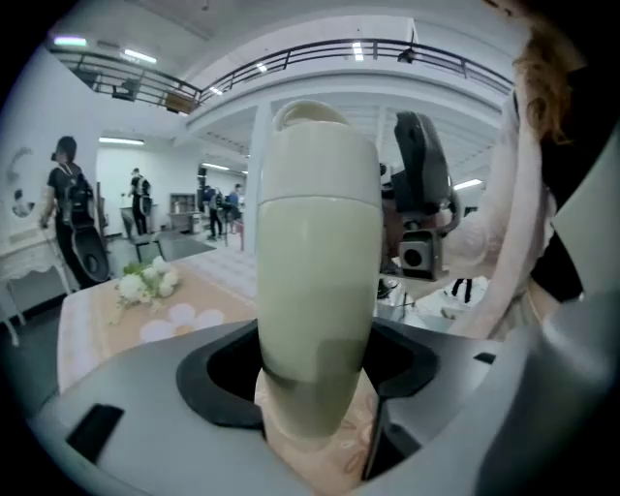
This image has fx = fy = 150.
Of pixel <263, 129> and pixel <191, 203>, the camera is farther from pixel <191, 203>.
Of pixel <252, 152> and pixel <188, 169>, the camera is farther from pixel <188, 169>.
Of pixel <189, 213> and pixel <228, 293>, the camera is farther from pixel <189, 213>.
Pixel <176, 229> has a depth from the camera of 3.38 meters.
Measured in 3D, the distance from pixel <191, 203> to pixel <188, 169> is 1.08 meters.
